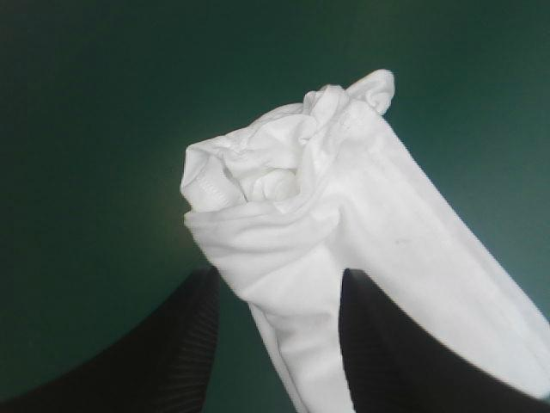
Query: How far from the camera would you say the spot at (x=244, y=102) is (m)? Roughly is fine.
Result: Approximately 0.34 m.
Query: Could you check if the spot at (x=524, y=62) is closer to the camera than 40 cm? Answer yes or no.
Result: Yes.
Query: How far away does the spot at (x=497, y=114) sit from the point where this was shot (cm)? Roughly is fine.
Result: Approximately 28 cm.
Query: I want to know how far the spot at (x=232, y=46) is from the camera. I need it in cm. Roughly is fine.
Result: Approximately 35 cm.
